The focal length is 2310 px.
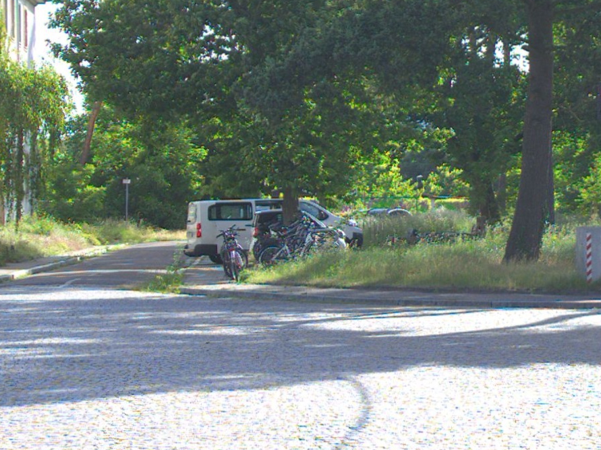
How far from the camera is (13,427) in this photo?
16.1m

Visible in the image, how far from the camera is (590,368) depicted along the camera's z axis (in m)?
21.5

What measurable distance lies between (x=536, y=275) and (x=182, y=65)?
21031 millimetres

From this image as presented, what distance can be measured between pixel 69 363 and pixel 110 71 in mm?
36161

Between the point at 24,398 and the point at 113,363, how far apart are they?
3.90m

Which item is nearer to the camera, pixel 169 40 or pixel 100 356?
pixel 100 356

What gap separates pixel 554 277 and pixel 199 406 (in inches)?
870

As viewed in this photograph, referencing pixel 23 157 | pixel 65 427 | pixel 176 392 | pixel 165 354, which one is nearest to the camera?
pixel 65 427

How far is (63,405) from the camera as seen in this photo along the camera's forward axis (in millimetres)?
17612

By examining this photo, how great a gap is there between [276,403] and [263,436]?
2392 millimetres

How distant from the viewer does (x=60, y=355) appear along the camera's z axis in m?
23.5

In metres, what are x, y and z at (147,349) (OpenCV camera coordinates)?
(-1.61, 1.30, 24.31)

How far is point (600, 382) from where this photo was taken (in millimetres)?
19870

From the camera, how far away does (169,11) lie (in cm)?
5784

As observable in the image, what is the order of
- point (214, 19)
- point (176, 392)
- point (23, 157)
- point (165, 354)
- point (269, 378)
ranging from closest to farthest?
point (176, 392)
point (269, 378)
point (165, 354)
point (214, 19)
point (23, 157)

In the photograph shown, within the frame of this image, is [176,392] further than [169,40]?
No

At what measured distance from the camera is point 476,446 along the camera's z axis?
14.8 metres

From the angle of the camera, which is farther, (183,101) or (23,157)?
(23,157)

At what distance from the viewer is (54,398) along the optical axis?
18269 mm

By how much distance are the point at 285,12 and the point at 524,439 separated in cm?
4422

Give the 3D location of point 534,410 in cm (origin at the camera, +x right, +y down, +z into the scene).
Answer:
(174, 137, 1716)

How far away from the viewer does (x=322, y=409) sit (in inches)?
671

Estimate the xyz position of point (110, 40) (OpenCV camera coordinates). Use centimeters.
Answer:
(-469, -456, 5740)
